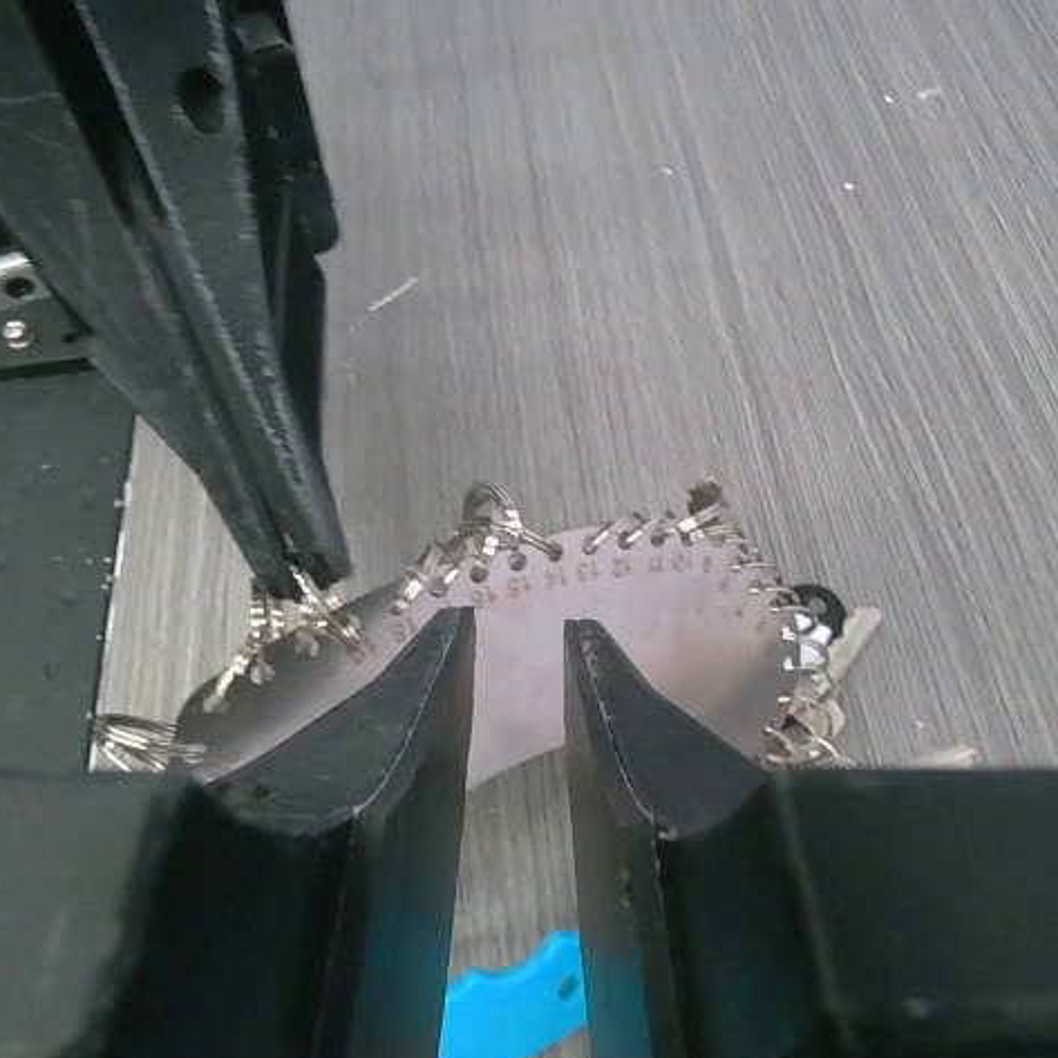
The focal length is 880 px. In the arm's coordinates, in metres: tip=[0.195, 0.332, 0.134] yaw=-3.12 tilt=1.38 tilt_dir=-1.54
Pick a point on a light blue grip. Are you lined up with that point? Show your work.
Light blue grip: pixel (517, 1012)
Where the gripper would land if lowered vertically: (532, 735)
Gap right in the picture ≈ -0.005 m
Gap up in the picture ≈ -0.055 m
Picture right, in the arm's axes = (cos(yaw), sin(yaw)) = (cos(-3.12), sin(-3.12)) = (-1.000, -0.022)
Picture up, in the arm's axes = (-sin(yaw), cos(yaw)) = (0.022, -1.000)
Move = gap right × picture right + gap up × picture up = -0.005 × (-1.000, -0.022) + (-0.055) × (0.022, -1.000) = (0.004, 0.055) m
Goal = tip + move = (0.195, 0.332) + (0.004, 0.055) = (0.199, 0.387) m
Distance to move = √(0.004² + 0.055²) = 0.055 m
Lined up (within 0.02 m)? 0.055 ≥ 0.02, so no
